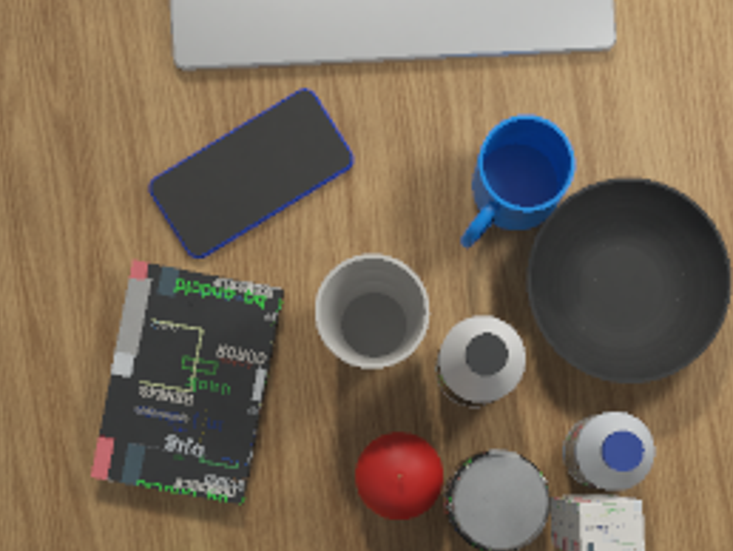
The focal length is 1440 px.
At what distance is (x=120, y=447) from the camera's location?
3.756 feet

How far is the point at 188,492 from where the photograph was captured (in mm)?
1140

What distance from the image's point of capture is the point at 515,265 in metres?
1.178

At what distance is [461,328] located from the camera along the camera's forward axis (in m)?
1.053

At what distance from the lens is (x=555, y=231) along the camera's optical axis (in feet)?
3.782

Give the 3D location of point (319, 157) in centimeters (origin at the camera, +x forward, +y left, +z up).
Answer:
(118.3, 3.6, 9.3)

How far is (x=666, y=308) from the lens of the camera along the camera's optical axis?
116.7 cm

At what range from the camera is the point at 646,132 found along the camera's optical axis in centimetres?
119.0

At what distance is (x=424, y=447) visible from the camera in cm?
111.1

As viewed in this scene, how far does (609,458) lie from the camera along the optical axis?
103.2 cm
